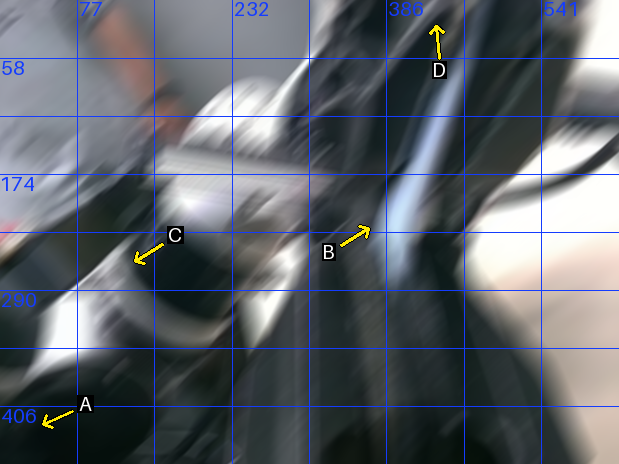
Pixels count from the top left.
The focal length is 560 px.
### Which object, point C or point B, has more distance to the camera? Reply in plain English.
In this photo, of point C and point B, the more distant one is point C.

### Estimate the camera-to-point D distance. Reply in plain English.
In this image, the depth of point D is roughly 6.5 centimetres.

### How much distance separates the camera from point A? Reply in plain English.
Point A sits 25.3 centimetres from the camera.

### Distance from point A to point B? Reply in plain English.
The segment joining point B and point A has a length of 22.6 centimetres.

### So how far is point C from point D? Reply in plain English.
Point D lies at a distance from point C of about 21.6 centimetres.

